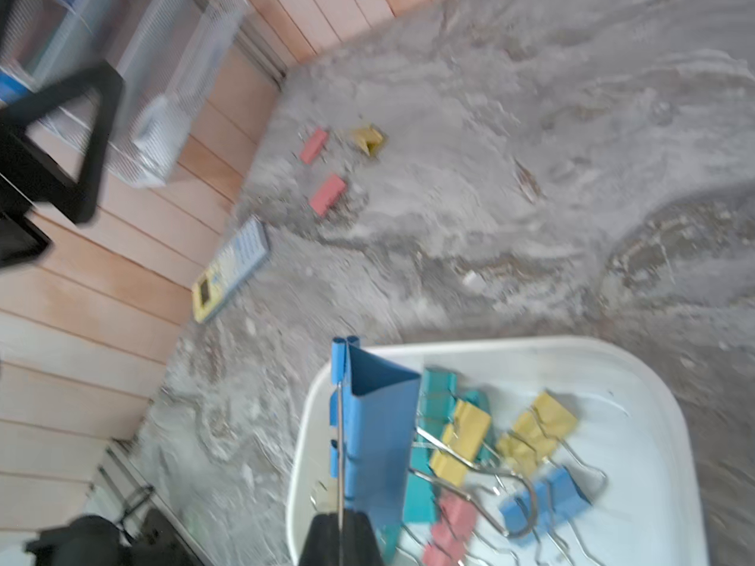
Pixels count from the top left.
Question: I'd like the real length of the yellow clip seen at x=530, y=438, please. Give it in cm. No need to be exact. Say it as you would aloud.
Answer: five centimetres

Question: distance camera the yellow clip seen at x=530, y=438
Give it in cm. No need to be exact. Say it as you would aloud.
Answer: twenty-seven centimetres

